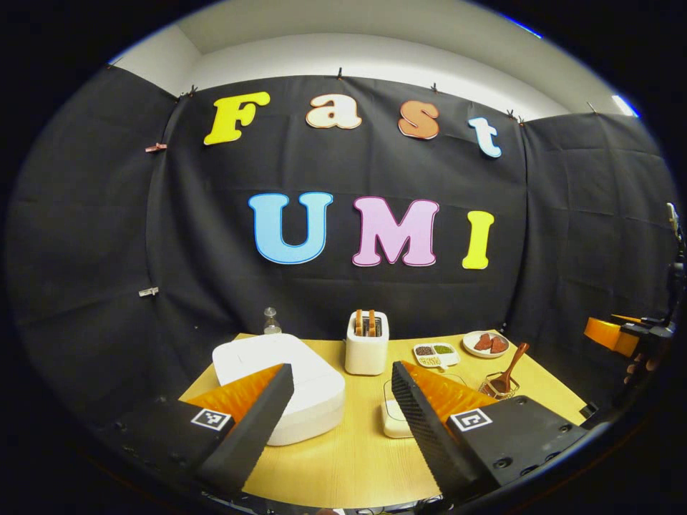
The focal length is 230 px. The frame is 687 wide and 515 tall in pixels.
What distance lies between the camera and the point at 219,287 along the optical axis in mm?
836

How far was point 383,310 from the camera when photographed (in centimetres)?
89.7

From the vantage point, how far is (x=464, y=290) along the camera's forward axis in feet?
2.86

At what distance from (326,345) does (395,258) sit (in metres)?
0.47

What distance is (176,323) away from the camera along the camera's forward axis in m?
0.80

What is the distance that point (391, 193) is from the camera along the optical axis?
0.86m

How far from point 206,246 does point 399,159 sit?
0.88 meters

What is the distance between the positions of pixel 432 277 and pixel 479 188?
19.12 inches

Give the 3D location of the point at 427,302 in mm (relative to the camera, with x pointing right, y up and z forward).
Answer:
(349, -209, 888)

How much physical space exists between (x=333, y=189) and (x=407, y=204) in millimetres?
301

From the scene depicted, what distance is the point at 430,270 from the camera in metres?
0.88

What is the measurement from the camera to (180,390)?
0.70m

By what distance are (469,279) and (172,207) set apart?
52.74 inches

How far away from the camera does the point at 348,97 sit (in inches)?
31.19

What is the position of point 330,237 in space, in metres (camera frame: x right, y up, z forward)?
(-0.048, 0.090, 0.880)

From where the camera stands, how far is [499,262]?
836mm

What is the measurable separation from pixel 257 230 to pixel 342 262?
370 mm

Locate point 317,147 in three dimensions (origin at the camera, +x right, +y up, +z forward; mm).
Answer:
(-105, 509, 830)
